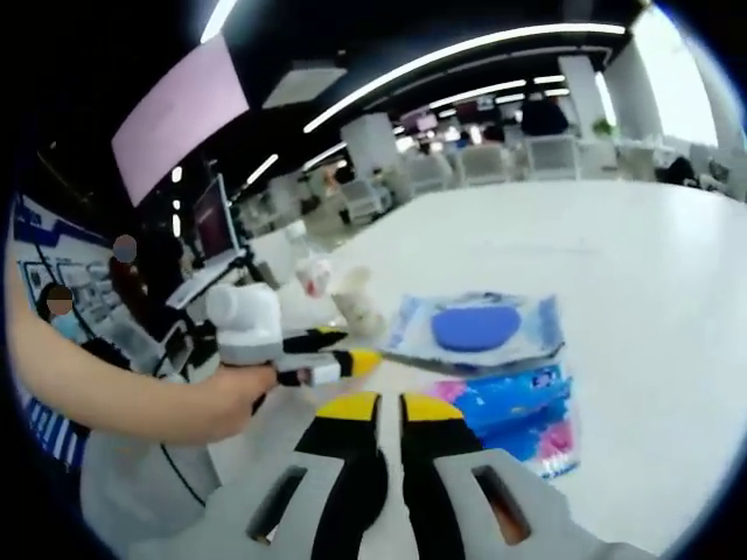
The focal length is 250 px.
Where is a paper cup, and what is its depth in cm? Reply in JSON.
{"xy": [348, 292], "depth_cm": 31.2}
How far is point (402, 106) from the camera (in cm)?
431.4
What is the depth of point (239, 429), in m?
0.175
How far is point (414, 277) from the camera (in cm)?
45.5
